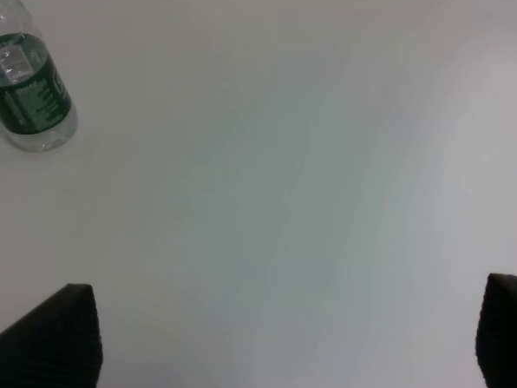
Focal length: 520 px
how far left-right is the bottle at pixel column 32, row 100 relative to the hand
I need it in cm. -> Left by 16.3 cm.
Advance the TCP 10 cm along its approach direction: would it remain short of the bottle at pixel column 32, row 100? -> Yep.
